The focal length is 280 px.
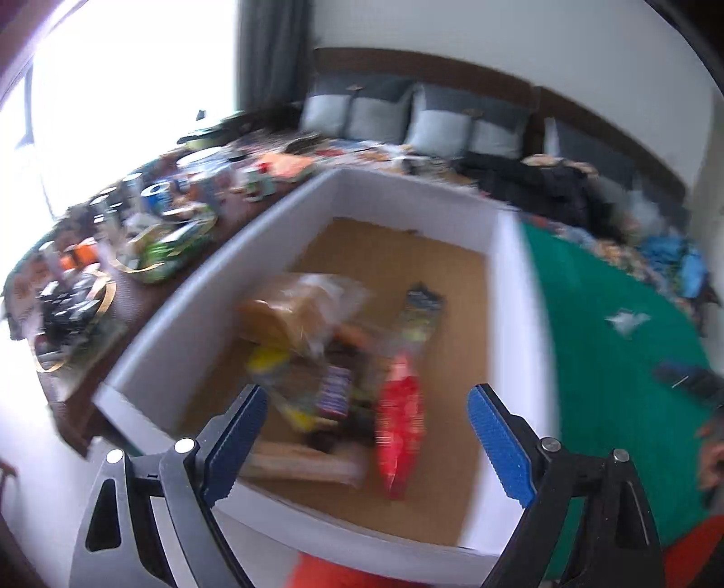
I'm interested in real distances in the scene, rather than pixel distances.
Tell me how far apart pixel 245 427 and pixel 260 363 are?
0.610 feet

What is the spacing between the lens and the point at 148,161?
0.723 metres

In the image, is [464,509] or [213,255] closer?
[464,509]

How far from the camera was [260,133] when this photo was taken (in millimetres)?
1136

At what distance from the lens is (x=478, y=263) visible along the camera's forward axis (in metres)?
0.441

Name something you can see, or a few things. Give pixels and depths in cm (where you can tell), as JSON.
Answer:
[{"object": "clutter", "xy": [136, 235], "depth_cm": 40.8}, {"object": "box", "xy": [171, 317], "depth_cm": 18.1}, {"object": "snacks", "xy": [400, 426]}]

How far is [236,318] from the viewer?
0.283 meters

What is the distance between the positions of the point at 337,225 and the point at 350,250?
0.263 feet

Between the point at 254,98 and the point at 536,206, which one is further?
the point at 254,98

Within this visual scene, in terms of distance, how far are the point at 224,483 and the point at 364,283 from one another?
325 mm

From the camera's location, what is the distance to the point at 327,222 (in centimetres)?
46.2

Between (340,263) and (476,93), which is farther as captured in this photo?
(476,93)

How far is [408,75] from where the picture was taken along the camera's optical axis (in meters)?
1.066

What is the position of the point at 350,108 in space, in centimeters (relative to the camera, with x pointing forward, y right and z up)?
(113.7, -7.5, 101.8)

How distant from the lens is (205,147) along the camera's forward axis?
1.030 metres

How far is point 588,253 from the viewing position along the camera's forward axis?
0.555 meters

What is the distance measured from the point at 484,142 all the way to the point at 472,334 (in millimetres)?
1161

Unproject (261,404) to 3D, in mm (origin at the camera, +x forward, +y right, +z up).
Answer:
(97, -40, -35)
